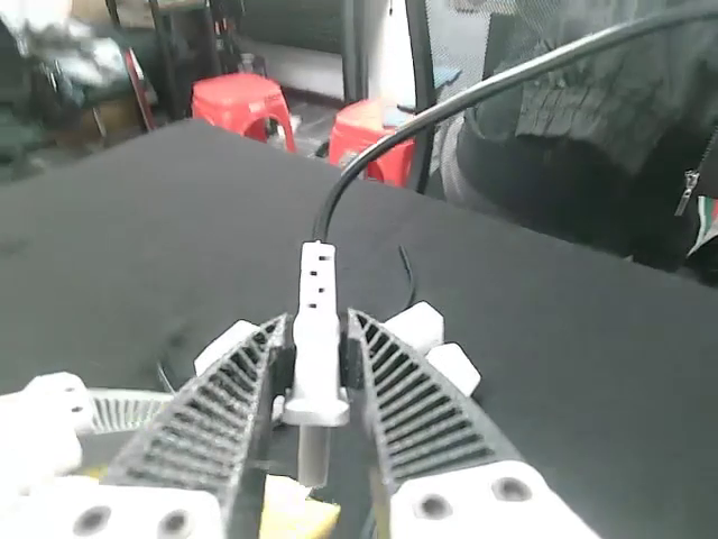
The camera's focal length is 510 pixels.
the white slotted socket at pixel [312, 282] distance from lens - 13.7 cm
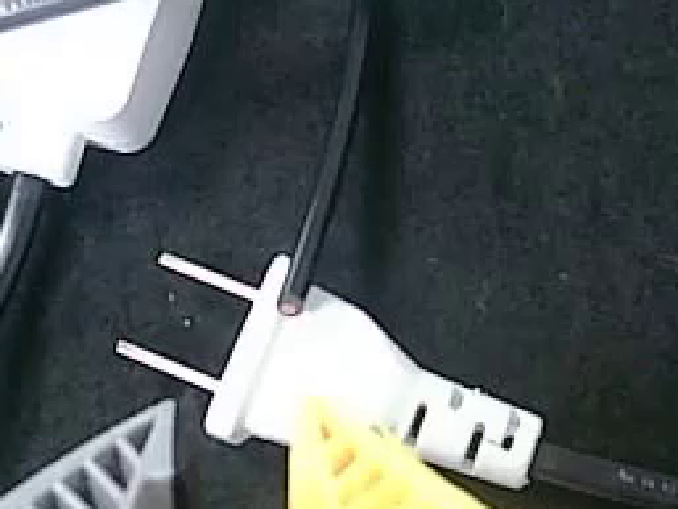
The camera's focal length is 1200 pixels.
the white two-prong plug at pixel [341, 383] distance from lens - 14.9 cm
